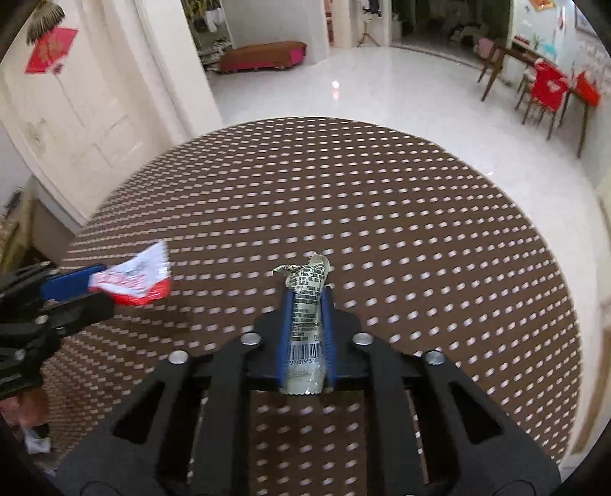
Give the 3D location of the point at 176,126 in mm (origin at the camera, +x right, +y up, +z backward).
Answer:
(-916, 781, -1352)

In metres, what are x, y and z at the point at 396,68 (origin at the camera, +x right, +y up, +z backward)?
(1.083, 2.052, -2.175)

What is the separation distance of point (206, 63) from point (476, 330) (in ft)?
12.993

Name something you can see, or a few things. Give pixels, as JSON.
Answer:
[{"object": "pale green wrapper", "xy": [307, 316]}]

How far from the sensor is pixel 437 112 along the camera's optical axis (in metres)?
1.505

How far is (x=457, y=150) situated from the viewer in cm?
122.9

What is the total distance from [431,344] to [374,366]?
5.7cm

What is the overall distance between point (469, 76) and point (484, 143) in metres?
1.983

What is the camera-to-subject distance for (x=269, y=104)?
5.925 ft

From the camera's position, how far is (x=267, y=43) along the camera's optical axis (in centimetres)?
232.9

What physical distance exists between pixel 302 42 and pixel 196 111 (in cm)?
187.6

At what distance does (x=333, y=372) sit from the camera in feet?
0.214

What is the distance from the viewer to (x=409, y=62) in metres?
2.354

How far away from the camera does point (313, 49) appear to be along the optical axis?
7.349ft

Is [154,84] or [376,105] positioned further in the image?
[376,105]

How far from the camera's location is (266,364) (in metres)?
0.068

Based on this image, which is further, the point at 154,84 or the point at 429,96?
the point at 429,96

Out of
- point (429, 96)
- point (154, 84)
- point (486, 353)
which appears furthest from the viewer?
point (429, 96)
